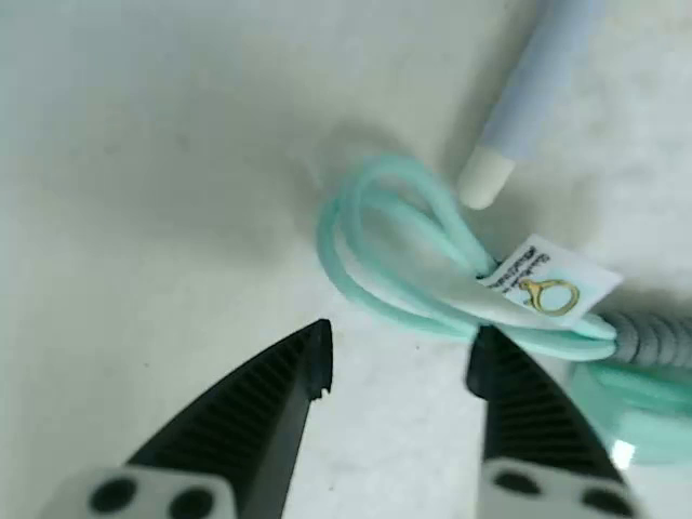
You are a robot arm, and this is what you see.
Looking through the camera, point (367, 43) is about 5.2 in away.
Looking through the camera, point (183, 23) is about 5.1 in away.
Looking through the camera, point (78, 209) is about 5.7 in away.
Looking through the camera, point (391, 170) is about 5.4 in away.
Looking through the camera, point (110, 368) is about 6.4 in away.
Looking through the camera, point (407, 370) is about 6.4 in away.
